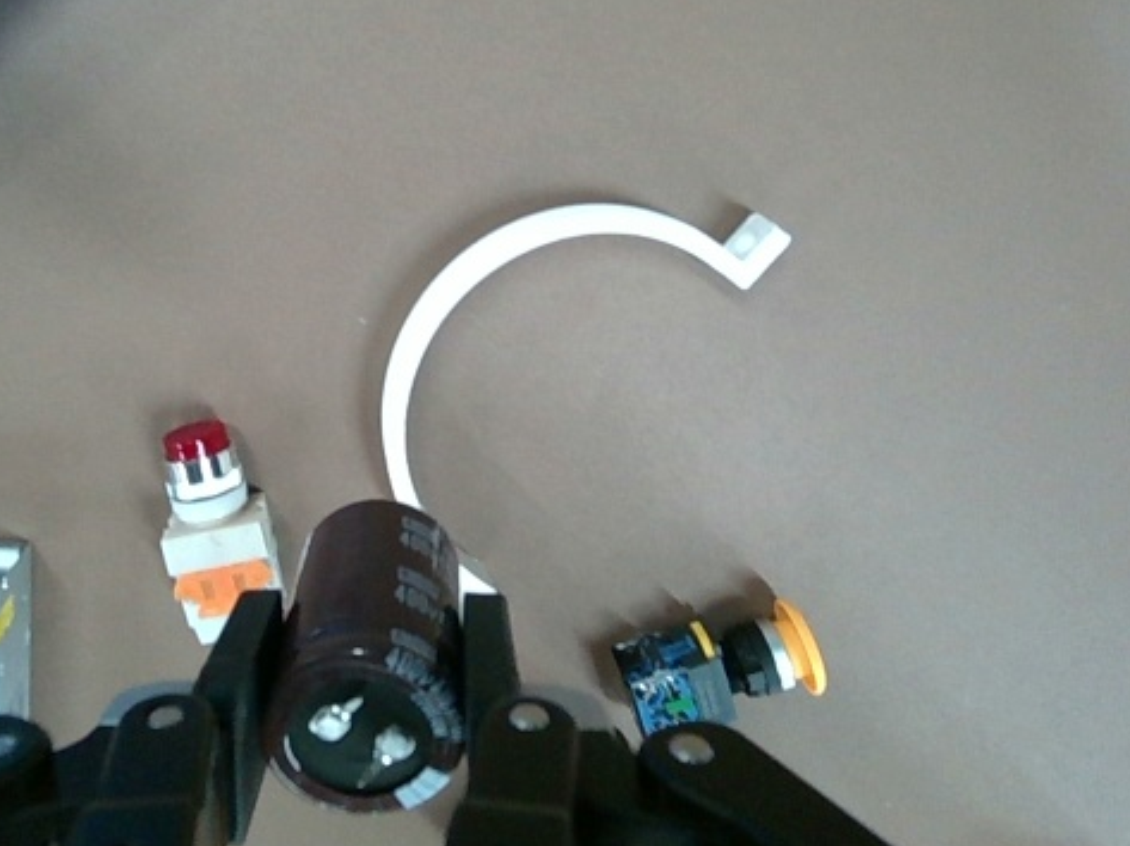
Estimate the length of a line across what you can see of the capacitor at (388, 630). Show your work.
True size ≈ 5.1 cm
Edge pixels: (348, 806), (417, 510)
Size in the image = sqrt((417 - 348)^2 + (806 - 510)^2) = 304 px
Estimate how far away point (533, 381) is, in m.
0.364
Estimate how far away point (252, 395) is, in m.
0.354
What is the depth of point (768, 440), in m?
0.380
